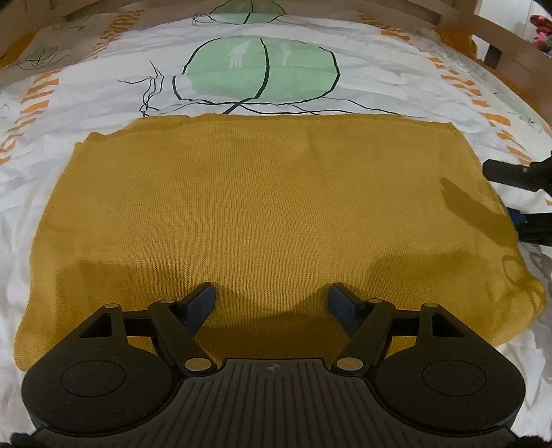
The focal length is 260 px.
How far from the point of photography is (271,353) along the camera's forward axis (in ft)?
0.399

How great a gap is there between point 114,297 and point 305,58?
384mm

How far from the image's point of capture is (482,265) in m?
0.144

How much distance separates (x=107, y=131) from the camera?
0.768ft

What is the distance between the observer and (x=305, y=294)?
140mm

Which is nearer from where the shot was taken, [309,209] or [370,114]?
[309,209]

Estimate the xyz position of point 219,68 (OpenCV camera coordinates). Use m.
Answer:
(-0.078, -0.238, 0.320)

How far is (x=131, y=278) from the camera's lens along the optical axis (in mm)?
139

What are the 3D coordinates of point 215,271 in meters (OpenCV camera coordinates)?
(-0.033, 0.024, 0.146)

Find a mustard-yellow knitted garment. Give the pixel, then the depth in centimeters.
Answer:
[262,214], 16.8 centimeters

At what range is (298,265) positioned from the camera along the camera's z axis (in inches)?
5.87

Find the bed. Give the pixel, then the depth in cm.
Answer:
(104, 90), 29.8 cm

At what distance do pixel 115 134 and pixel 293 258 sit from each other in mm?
217

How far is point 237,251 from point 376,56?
470 millimetres

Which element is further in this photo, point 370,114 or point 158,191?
point 370,114

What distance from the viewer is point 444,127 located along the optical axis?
0.230m

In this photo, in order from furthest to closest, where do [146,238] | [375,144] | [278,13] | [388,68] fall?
1. [278,13]
2. [388,68]
3. [375,144]
4. [146,238]

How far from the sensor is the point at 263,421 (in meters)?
0.044

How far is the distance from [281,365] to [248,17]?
78.0cm
